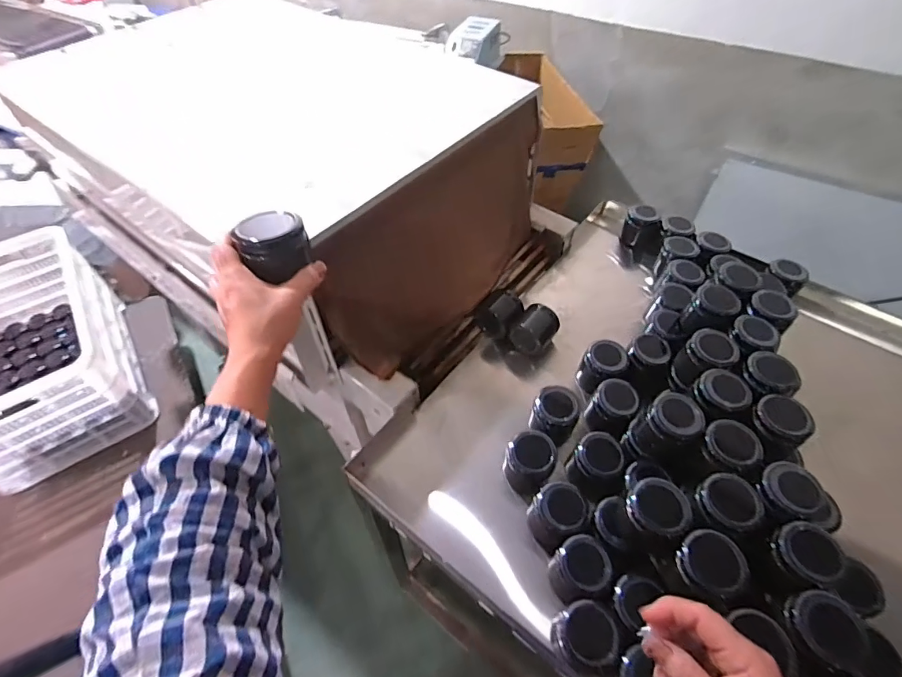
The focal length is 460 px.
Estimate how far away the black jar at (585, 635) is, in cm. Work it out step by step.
Edge pixels: (585, 600), (586, 670)
Actual size ~ 8.0 cm
Size in the image = sqrt((586 - 585)**2 + (670 - 600)**2) = 70 px
Depth = focal length * actual size / size in the image = 460 * 8.0 / 70 = 52.6 cm
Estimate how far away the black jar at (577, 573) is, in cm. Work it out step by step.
Edge pixels: (581, 534), (581, 599)
Actual size ~ 7.8 cm
Size in the image = 599 - 534 = 65 px
Depth = focal length * actual size / size in the image = 460 * 7.8 / 65 = 55.2 cm
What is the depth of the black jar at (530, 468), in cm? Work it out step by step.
Edge pixels: (530, 429), (530, 499)
Actual size ~ 9.6 cm
Size in the image = 499 - 429 = 70 px
Depth = focal length * actual size / size in the image = 460 * 9.6 / 70 = 63.1 cm
